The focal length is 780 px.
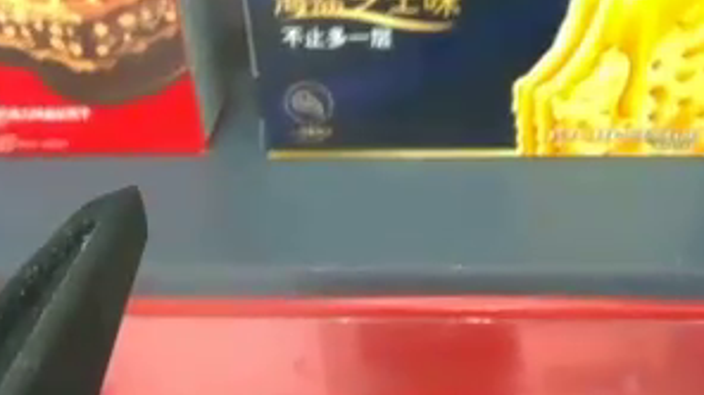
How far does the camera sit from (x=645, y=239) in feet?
0.775

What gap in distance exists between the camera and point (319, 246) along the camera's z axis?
0.763 feet

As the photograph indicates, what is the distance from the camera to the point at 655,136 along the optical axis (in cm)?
26.6

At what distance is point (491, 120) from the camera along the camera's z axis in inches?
10.47

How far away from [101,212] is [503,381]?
0.454 feet

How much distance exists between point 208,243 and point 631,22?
0.149m

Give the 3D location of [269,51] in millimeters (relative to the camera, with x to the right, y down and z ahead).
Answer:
(-26, -46, 255)

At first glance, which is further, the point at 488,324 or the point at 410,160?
the point at 410,160

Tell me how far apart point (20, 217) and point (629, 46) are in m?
0.200

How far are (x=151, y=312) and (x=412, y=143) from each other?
105mm

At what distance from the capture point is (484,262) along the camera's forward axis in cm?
22.7

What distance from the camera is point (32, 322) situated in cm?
9.7

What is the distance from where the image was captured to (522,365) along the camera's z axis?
216 millimetres

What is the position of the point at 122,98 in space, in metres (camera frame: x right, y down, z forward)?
(-0.072, -0.030, 0.251)

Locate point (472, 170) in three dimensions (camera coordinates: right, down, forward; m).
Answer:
(0.041, -0.009, 0.266)

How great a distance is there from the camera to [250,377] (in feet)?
0.734

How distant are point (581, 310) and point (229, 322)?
3.90 inches

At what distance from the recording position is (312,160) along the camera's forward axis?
26.9cm

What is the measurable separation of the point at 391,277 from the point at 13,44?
129 millimetres
